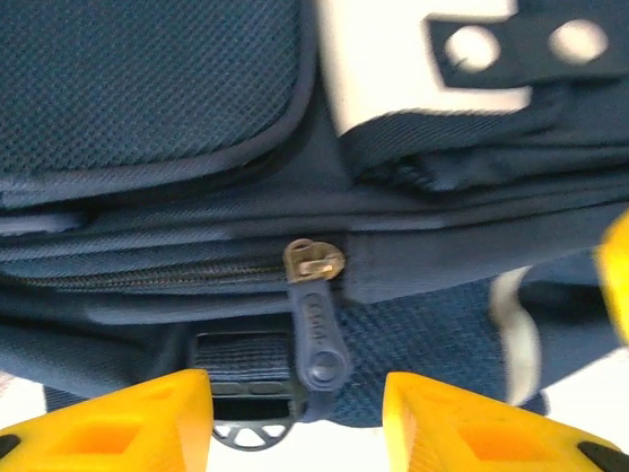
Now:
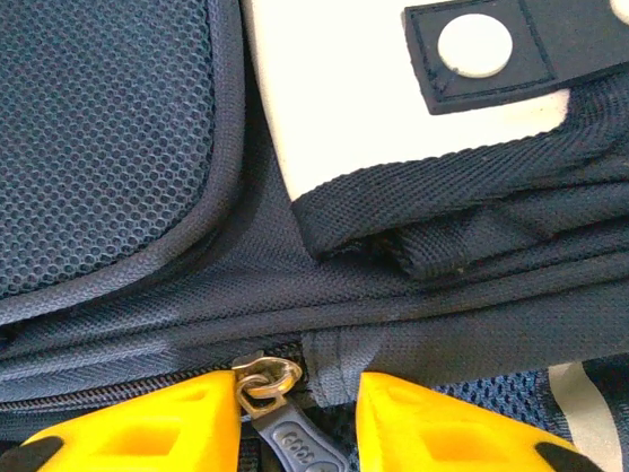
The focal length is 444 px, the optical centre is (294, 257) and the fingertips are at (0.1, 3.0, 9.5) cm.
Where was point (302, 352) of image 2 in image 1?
[343, 248]
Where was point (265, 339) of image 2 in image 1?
[314, 236]
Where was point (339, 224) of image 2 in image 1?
[383, 146]
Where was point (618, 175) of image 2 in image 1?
[559, 143]
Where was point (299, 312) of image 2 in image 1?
[341, 218]
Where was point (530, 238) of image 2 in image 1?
[503, 177]
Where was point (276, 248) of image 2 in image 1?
[321, 172]
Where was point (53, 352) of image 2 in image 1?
[133, 232]
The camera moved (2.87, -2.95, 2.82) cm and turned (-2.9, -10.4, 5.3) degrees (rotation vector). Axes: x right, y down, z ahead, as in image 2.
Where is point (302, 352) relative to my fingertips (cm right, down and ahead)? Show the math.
In image 1: (343, 248)
Lens distortion: small
Corrected for the turn = (343, 248) rotated by (2.9, 10.4, -5.3) degrees = (425, 216)
Disparity in y = 216 - 352 = -136 px
Pixels from centre = 216 - 257 = -41 px
Depth = (focal length * move down - pixels from centre * move ahead) / disparity = (444 * (-2.95) - (-41) * 2.82) / (-136) = (-1309.8 - (-115.62)) / (-136) = -1194.18 / (-136) = 8.8 cm
Right of the camera = (x - centre x) * depth / focal length = (302 - 294) * 8.8 / 444 = 0.2 cm
Down from the camera = (y - centre y) * depth / focal length = (352 - 257) * 8.8 / 444 = 1.9 cm
From the fingertips = (right, down, depth) - fingertips = (0.2, 1.9, 8.8) - (0.1, 3.0, 9.5) = (0.1, -1.1, -0.7) cm
Would the fingertips close on that exact spot? maybe
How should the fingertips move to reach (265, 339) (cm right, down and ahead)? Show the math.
In image 1: (314, 236)
Lens distortion: small
Corrected for the turn = (314, 236) rotated by (2.9, 10.4, -5.3) degrees = (393, 207)
Disparity in y = 207 - 339 = -132 px
Pixels from centre = 207 - 257 = -50 px
Depth = (focal length * move down - pixels from centre * move ahead) / disparity = (444 * (-2.95) - (-50) * 2.82) / (-132) = (-1309.8 - (-141)) / (-132) = -1168.8 / (-132) = 8.9 cm
Right of the camera = (x - centre x) * depth / focal length = (265 - 294) * 8.9 / 444 = -0.6 cm
Down from the camera = (y - centre y) * depth / focal length = (339 - 257) * 8.9 / 444 = 1.6 cm
From the fingertips = (right, down, depth) - fingertips = (-0.6, 1.6, 8.9) - (0.1, 3.0, 9.5) = (-0.7, -1.4, -0.6) cm
Would the fingertips close on that exact spot? maybe
